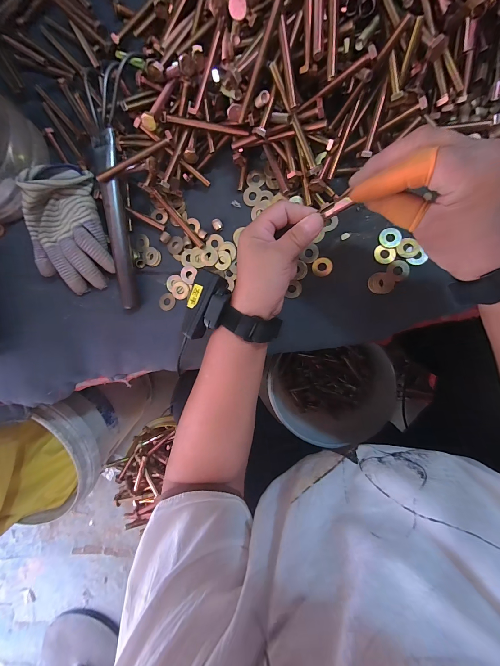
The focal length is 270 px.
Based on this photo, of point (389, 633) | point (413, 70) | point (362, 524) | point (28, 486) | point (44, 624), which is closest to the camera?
point (389, 633)

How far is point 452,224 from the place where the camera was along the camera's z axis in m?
0.187

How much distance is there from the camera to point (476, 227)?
18.1cm

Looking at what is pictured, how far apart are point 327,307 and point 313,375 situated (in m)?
0.377

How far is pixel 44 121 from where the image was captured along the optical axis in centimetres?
38.1

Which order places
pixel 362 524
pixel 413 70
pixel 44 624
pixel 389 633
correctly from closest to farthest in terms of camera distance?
pixel 389 633 < pixel 362 524 < pixel 413 70 < pixel 44 624

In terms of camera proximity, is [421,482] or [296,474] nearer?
[421,482]

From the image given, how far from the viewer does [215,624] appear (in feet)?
0.594

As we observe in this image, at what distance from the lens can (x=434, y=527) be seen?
212 millimetres

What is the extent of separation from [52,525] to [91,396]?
2.597 feet

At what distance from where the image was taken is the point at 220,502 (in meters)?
0.282

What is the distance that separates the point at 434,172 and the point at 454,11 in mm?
216

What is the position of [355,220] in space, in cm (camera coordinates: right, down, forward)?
(12.9, -13.7, 32.7)

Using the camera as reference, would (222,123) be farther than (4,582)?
No

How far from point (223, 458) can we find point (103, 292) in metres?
0.278

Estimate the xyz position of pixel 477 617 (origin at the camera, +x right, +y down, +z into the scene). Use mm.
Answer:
(135, 169, 159)

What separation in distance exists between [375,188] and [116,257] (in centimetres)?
31.1

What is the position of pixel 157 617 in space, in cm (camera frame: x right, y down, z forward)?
(-6.8, 20.9, 19.6)

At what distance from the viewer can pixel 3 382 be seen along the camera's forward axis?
401 mm

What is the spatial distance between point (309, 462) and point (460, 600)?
0.607 ft

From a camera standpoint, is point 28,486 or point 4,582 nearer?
point 28,486

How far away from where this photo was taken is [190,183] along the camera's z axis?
0.356m

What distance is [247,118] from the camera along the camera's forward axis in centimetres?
29.5
